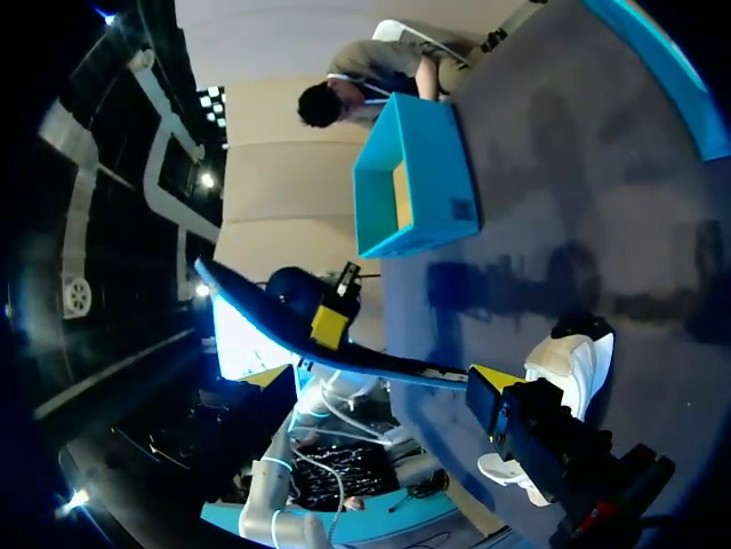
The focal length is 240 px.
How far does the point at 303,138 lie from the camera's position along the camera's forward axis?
205.4 cm

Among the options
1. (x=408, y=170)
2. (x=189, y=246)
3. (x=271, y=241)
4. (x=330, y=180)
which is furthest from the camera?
(x=189, y=246)

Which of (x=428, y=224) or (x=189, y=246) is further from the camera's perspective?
(x=189, y=246)

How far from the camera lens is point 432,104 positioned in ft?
1.313

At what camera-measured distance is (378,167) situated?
711 millimetres

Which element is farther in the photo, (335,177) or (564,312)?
(335,177)

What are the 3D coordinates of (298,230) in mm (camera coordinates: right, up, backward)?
(-763, 466, -2084)

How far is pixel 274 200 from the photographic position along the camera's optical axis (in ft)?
6.748

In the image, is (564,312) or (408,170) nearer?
(564,312)

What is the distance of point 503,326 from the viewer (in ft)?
1.219

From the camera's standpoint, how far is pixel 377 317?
2.080 meters

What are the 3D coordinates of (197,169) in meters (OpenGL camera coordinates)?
(-4.172, 2.513, -3.798)

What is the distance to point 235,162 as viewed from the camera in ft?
6.151

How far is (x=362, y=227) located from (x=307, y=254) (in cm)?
138.7

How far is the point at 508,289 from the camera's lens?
0.357 metres

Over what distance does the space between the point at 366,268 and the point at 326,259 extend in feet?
1.151

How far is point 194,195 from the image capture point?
3.904 metres

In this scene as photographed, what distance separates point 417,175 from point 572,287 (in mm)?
294

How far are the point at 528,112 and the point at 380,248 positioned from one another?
1.374 ft

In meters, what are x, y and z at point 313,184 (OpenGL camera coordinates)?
(-0.669, 0.943, -2.156)

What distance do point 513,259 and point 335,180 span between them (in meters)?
2.213

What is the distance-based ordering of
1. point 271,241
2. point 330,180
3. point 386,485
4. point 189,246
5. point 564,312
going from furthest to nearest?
point 189,246, point 330,180, point 271,241, point 386,485, point 564,312

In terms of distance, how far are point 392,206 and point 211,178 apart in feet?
17.757
